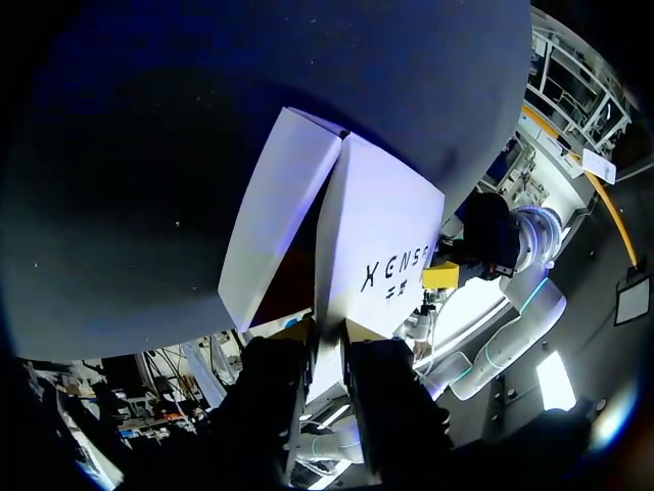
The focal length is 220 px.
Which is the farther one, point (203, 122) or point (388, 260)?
point (388, 260)

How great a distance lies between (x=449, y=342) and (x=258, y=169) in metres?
5.467

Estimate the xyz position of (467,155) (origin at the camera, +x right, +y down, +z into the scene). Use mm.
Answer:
(241, -147, 299)

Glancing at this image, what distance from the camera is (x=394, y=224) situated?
4.91 inches

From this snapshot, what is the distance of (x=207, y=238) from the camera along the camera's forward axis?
0.114 metres

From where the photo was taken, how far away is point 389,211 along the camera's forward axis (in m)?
0.116

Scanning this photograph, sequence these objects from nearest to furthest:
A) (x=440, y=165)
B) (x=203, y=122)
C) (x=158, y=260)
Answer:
(x=203, y=122) < (x=158, y=260) < (x=440, y=165)

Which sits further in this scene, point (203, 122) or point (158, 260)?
point (158, 260)

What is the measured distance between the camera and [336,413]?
4520mm

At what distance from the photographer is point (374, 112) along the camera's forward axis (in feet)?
0.387

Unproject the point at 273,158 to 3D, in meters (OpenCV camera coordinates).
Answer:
(-0.026, -0.038, 0.093)

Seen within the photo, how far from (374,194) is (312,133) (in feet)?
0.137

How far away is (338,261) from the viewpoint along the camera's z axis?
9.4cm

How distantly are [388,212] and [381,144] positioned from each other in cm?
6.6

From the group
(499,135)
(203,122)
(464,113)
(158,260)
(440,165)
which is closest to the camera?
(203,122)

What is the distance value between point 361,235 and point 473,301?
4940mm

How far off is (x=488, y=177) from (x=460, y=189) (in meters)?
4.138

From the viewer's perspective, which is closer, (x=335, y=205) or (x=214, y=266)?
(x=335, y=205)

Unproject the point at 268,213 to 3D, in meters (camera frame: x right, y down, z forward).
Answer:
(-0.029, -0.013, 0.100)

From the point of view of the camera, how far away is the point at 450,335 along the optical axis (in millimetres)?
4048

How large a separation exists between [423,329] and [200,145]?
5.232 feet

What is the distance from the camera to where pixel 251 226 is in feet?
0.354

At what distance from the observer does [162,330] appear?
0.144 metres
